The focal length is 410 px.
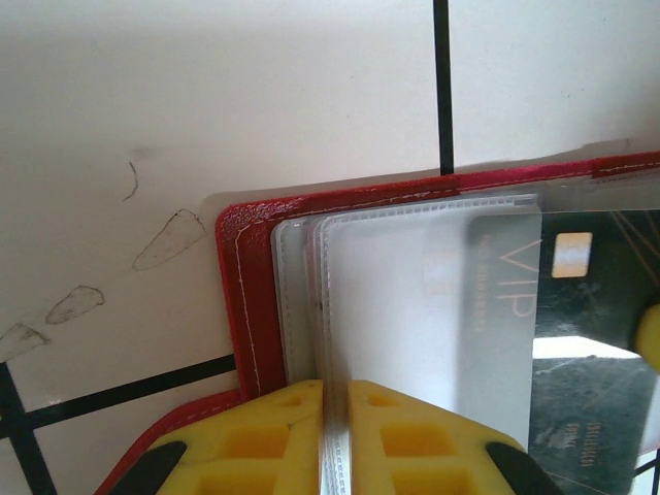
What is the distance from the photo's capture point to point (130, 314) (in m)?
0.080

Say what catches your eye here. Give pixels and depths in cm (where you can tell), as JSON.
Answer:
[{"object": "card holder", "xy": [233, 299], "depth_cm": 8.5}, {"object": "clear pocket leaf", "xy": [413, 309]}]

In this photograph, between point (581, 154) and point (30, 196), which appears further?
point (581, 154)

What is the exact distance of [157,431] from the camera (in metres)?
0.087

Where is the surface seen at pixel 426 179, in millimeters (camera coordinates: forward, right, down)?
(96, 23, -16)

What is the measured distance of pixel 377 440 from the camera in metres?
0.064

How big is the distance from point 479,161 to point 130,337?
0.089 meters

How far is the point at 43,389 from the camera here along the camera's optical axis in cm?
7.8

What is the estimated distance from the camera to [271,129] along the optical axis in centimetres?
8.2

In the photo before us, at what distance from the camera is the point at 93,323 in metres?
0.078

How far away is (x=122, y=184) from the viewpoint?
7.5 centimetres

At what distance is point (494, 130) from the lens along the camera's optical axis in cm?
10.1

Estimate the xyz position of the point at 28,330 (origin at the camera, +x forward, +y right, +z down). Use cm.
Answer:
(7.4, -5.5, 1.5)

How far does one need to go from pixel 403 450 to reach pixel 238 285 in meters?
0.044

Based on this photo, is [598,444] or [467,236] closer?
[467,236]

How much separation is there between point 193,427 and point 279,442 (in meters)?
0.015

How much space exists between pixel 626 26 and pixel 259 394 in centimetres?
13.4

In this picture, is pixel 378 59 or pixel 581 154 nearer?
pixel 378 59
